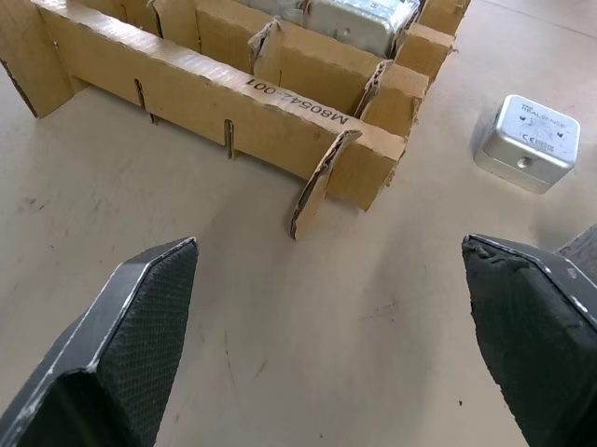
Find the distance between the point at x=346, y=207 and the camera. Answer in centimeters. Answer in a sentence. Along the camera's viewing axis, the point at x=346, y=207 is 18.5 centimeters out.
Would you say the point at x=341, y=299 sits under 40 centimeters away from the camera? Yes.
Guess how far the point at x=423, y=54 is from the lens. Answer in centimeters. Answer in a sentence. The point at x=423, y=54 appears at a camera distance of 18.9 centimeters.
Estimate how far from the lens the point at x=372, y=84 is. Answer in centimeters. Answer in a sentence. The z-distance from the camera to the point at x=372, y=84 is 16.5 centimeters.
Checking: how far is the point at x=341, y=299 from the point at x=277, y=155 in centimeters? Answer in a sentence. Taking depth into account, the point at x=341, y=299 and the point at x=277, y=155 are 7.0 centimeters apart.
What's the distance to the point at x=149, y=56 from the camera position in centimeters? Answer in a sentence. The camera depth at the point at x=149, y=56 is 15.5 centimeters.
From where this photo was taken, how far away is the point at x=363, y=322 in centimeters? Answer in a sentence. Measured from the camera, the point at x=363, y=322 is 15.5 centimeters away.
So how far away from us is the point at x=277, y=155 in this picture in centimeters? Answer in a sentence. The camera sees the point at x=277, y=155 at a depth of 16.7 centimeters.
